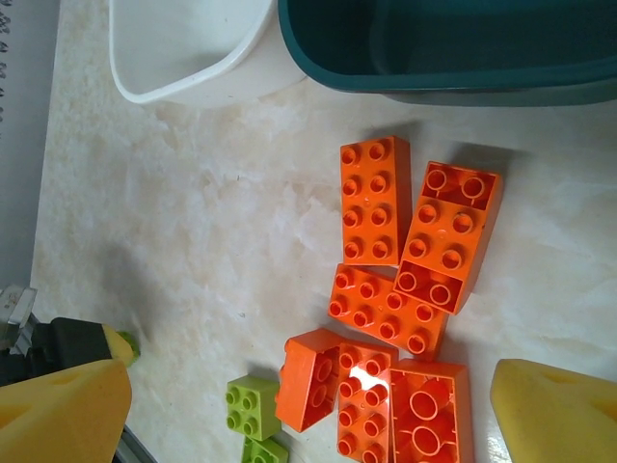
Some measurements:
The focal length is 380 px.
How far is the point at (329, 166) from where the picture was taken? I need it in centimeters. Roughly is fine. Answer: 23 centimeters, roughly.
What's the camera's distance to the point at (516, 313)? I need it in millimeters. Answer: Close to 168 millimeters.
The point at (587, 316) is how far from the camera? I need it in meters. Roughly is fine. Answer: The point at (587, 316) sits about 0.15 meters away.
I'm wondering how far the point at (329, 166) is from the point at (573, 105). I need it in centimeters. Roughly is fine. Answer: I get 12 centimeters.
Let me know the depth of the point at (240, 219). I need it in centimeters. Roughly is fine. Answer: It's roughly 28 centimeters from the lens.
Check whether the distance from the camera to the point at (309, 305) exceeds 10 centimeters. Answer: yes
